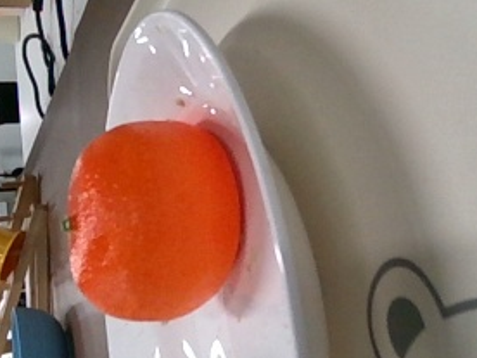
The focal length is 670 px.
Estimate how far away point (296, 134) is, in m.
0.21
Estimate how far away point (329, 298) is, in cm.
19.9
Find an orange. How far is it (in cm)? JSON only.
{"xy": [156, 213], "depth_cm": 21.7}
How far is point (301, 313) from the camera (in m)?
0.15
